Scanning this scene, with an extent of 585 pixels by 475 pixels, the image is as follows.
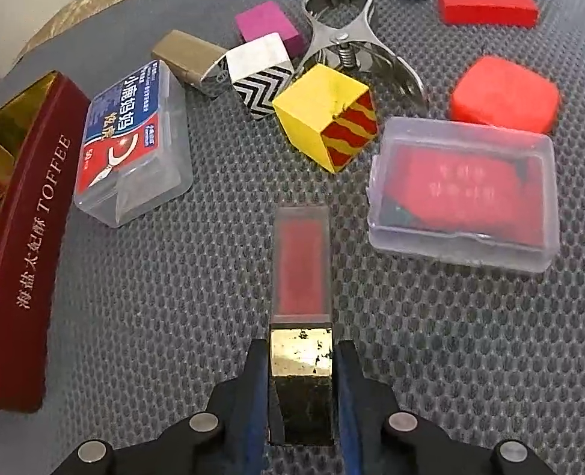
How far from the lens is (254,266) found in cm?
17.9

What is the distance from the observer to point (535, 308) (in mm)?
131

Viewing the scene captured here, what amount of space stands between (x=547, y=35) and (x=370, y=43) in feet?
0.416

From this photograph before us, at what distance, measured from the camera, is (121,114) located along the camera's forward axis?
20.2 cm

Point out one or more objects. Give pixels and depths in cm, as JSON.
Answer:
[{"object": "slim red-and-gold rectangular tube", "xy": [303, 282], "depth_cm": 12.1}]

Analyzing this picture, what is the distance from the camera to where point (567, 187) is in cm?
14.1

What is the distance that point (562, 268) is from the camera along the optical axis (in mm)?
131

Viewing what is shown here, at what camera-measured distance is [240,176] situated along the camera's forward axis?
0.201 metres

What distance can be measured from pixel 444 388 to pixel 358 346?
41 millimetres

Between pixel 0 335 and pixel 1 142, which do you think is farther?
pixel 1 142

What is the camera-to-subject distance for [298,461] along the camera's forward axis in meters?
0.136

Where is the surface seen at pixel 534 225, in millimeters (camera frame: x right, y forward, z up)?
(95, 124, 6)

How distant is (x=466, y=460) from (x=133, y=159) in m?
0.193

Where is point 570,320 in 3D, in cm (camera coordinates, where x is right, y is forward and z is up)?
(11.8, 12.3, -3.3)

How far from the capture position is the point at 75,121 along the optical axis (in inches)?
9.92

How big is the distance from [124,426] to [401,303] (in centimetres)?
15.9

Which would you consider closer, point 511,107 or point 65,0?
point 511,107

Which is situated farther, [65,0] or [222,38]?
[65,0]
